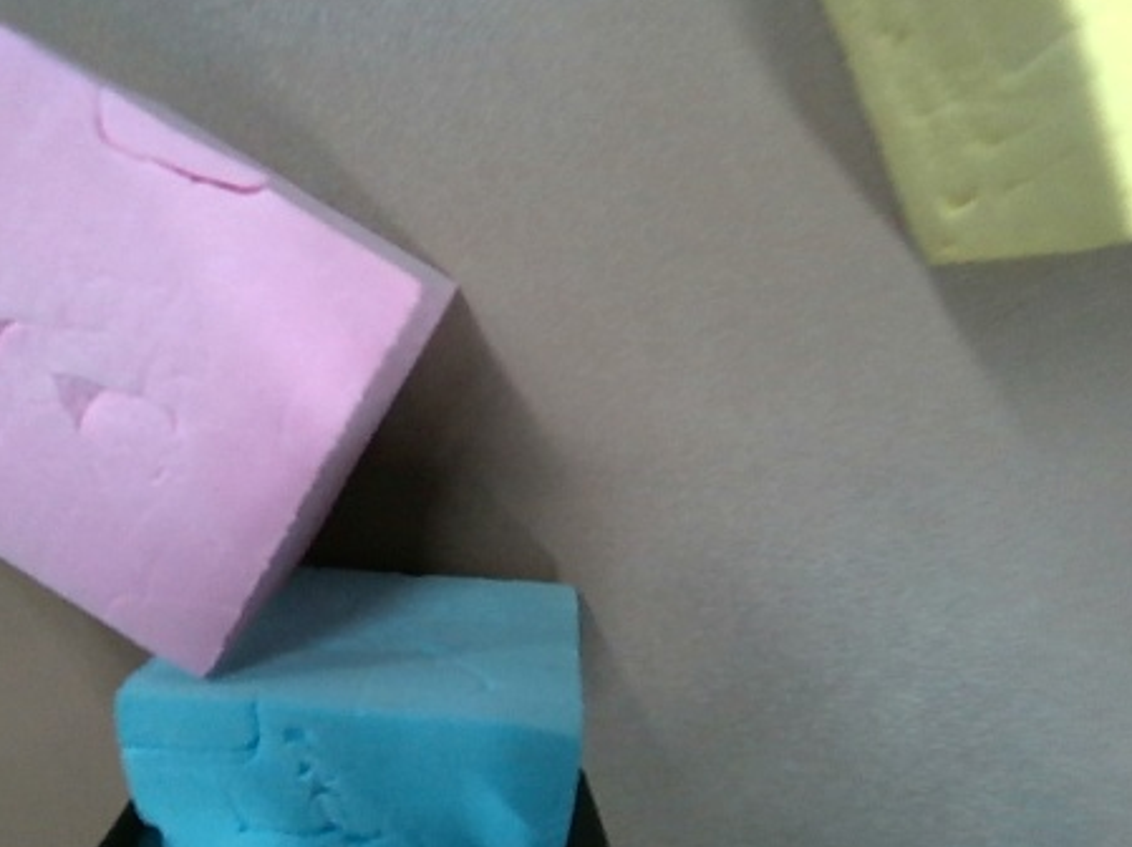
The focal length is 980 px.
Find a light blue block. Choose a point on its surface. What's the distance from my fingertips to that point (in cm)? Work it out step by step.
Where the fingertips would meet: pixel (367, 846), depth: about 16.4 cm
Light blue block: pixel (356, 795), depth: about 12.6 cm
Forward = object depth - fingertip depth = 12.6 - 16.4 = -3.8 cm
Right of the fingertips: about 0.1 cm
Down from the fingertips: about -2.1 cm
Distance = sqrt(forward^2 + right^2 + down^2) = sqrt((-3.8)^2 + 0.1^2 + (-2.1)^2) = 4.3 cm
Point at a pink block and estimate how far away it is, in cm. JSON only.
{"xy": [132, 364], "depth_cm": 12.2}
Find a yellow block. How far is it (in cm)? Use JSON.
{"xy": [1029, 11], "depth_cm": 10.6}
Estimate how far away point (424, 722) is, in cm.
12.3
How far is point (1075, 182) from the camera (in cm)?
11.1
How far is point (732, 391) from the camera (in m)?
0.17
